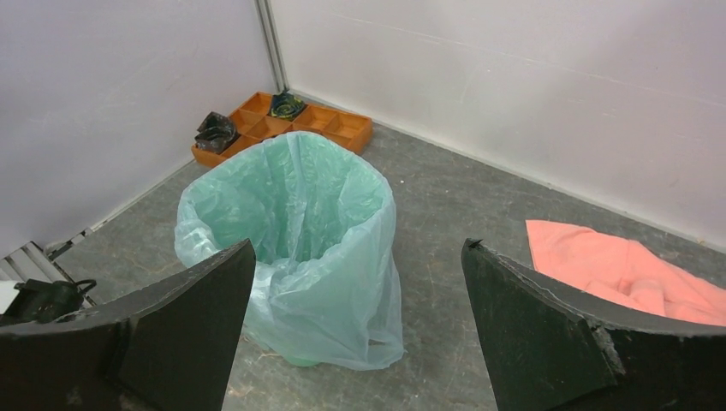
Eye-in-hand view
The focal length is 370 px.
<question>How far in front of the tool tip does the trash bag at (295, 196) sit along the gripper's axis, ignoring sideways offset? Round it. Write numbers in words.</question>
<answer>twenty-seven centimetres</answer>
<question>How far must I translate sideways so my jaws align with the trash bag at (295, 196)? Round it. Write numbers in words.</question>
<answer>nine centimetres left</answer>
